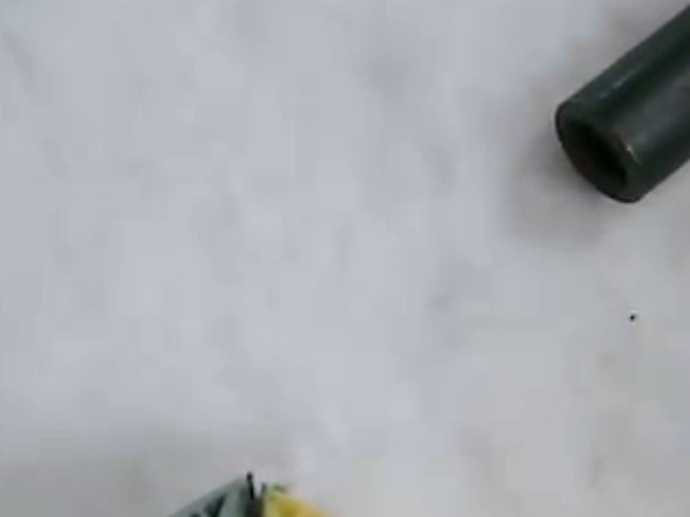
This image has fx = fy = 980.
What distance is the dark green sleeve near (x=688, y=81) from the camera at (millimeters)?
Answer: 142
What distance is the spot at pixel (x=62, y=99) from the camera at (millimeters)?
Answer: 163
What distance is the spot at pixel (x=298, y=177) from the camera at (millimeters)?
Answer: 158
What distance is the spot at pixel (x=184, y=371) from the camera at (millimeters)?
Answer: 151
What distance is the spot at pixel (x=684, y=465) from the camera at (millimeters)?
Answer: 144
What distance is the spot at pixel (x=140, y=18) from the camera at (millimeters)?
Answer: 166
